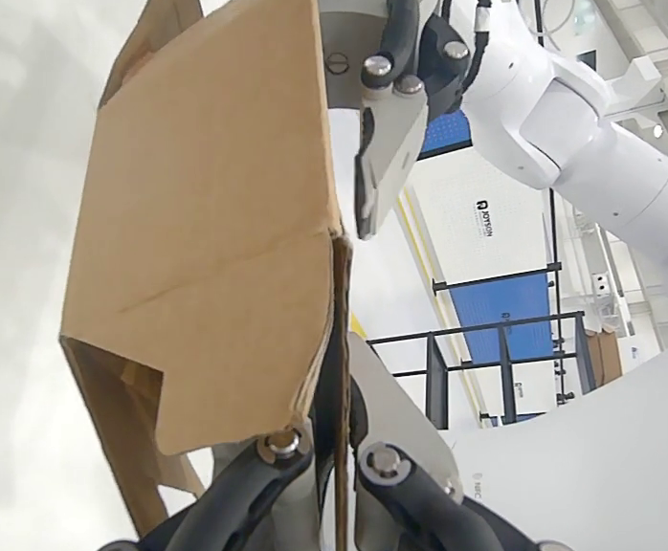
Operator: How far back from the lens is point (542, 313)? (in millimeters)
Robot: Point (542, 313) lies at roughly 3740mm from the camera.
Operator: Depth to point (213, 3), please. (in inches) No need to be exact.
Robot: In this image, the depth of point (213, 3) is roughly 21in.
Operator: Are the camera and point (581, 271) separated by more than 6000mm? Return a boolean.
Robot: False
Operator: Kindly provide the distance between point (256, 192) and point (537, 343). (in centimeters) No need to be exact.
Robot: The Euclidean distance from point (256, 192) to point (537, 343) measures 351cm.
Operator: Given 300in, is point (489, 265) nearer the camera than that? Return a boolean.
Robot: True
